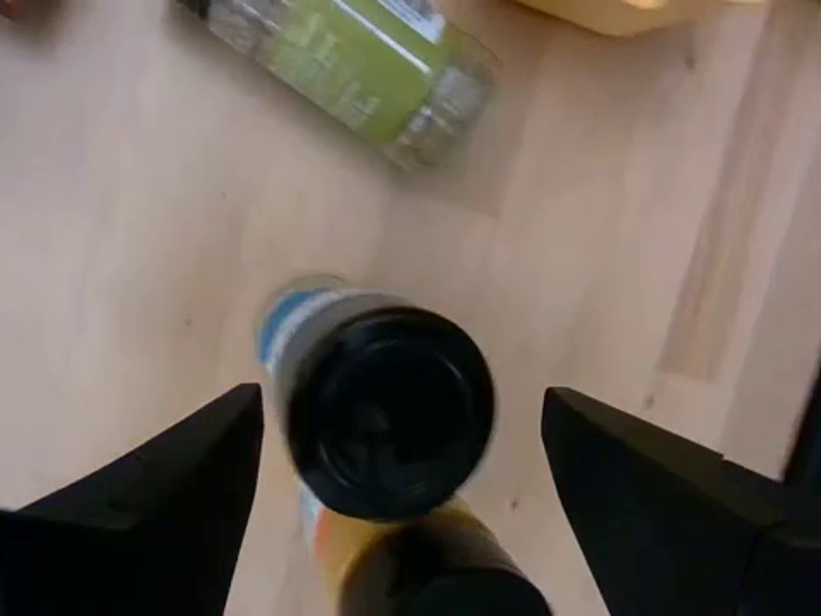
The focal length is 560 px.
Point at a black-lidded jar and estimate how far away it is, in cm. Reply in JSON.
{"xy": [377, 368], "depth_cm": 10.9}
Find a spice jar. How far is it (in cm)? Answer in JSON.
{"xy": [373, 57], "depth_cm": 16.0}
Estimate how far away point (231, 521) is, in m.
0.086
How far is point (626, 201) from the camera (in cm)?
23.3
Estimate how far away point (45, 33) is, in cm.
18.0
